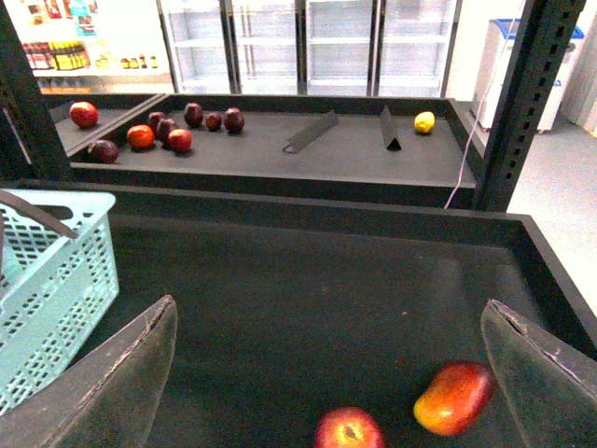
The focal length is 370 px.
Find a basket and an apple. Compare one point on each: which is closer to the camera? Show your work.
Basket: at (59, 284), depth: about 48.0 cm
Apple: at (347, 427), depth: about 40.6 cm
Depths: 40.6 < 48.0
Closer: apple
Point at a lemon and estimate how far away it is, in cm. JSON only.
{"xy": [425, 119], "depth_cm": 129.0}
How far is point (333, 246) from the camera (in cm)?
78.0
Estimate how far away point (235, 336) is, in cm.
58.6
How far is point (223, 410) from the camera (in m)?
0.49
